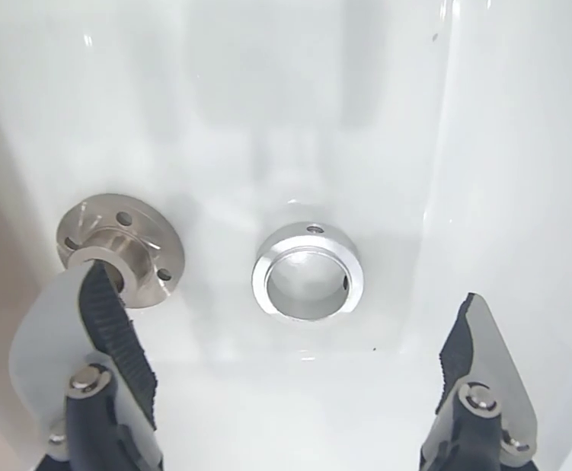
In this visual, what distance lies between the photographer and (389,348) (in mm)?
190

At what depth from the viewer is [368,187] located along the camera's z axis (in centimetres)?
15.3

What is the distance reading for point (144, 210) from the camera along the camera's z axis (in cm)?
15.4

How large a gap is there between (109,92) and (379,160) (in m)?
0.106

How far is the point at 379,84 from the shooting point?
137mm

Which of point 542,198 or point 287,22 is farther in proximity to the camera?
point 542,198

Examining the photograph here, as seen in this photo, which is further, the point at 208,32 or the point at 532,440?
the point at 208,32

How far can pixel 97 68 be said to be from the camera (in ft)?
0.450

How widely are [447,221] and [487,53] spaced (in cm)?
6.3

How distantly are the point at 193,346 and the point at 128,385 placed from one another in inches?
4.42

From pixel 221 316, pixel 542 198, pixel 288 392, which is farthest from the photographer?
pixel 288 392

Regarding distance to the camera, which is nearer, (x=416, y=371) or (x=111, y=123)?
(x=111, y=123)

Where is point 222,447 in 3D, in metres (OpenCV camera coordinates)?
(-0.044, 0.145, 0.234)

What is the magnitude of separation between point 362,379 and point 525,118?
148mm

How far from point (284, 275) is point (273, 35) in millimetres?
96

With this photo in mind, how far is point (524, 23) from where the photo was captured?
12.6 centimetres

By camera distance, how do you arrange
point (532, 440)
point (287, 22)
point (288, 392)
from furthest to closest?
point (288, 392)
point (287, 22)
point (532, 440)

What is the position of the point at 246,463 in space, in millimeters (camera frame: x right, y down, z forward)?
(-29, 163, 243)

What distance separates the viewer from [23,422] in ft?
0.485

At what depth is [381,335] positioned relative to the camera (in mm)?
187

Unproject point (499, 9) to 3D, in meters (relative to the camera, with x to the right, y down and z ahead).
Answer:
(0.071, -0.075, 0.125)

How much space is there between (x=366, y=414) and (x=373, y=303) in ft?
0.285

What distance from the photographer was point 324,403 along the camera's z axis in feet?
0.692
